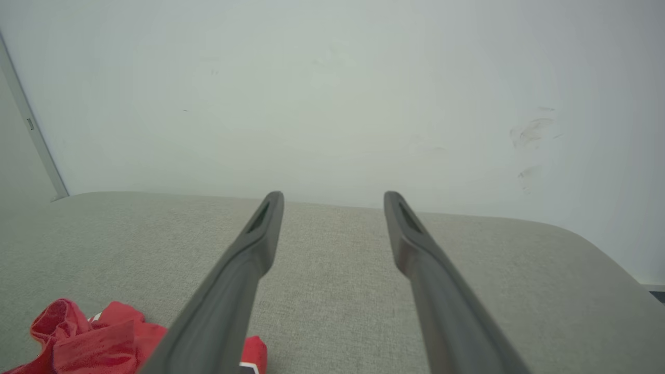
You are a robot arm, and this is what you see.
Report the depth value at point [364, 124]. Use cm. Approximately 59.8 cm.
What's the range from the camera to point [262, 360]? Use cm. It's about 19.4 cm away.
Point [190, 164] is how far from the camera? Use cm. 73.4 cm.
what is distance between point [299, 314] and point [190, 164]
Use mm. Roughly 637 mm.
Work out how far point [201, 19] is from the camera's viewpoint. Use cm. Looks like 58.6 cm.
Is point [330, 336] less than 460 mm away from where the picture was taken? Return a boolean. True
